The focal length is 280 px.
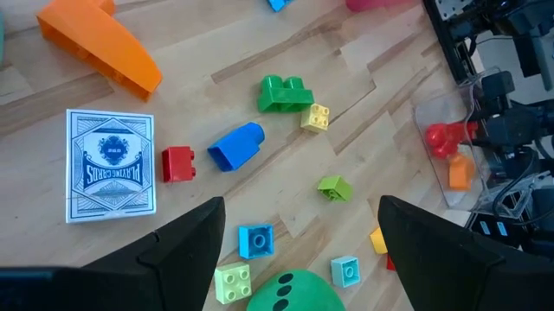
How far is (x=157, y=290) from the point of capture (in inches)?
2.33

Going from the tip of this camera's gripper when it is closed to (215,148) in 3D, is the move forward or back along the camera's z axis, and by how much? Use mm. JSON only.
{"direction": "forward", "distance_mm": 173}

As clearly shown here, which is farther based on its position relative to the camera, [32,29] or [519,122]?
[519,122]

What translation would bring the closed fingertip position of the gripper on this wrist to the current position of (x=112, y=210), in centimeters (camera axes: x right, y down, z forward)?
(-14.9, 2.4, 12.2)

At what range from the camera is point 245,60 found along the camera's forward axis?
1.121ft

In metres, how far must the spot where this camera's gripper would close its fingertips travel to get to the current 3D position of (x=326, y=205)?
0.287

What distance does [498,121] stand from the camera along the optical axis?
0.441 metres

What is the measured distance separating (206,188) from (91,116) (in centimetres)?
12.3

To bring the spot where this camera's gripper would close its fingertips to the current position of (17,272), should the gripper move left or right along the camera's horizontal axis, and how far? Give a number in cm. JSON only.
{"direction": "left", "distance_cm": 4.3}

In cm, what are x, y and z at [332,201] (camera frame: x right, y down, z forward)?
(7.5, 6.1, 39.4)

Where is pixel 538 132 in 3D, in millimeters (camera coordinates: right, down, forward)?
(413, -41, 441)

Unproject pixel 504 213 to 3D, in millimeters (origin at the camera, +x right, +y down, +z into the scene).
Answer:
(410, 101, 505)

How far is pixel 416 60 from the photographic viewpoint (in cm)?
56.1

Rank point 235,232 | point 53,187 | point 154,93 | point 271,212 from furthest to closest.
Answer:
1. point 271,212
2. point 235,232
3. point 154,93
4. point 53,187

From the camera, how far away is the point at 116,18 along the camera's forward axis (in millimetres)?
268

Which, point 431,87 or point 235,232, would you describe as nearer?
point 235,232

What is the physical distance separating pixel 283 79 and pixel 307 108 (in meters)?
0.051

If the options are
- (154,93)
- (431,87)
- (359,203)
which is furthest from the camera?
(431,87)

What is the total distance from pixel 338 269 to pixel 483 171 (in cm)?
52.9

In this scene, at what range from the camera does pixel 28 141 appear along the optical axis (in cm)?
22.2

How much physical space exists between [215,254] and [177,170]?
0.174 m

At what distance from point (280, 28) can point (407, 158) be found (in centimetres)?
31.6

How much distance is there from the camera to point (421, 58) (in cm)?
57.1

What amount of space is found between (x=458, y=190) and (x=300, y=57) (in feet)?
1.403

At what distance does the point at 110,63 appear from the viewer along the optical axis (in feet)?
0.762

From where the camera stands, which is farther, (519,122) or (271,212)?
(519,122)

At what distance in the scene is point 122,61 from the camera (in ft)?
0.778
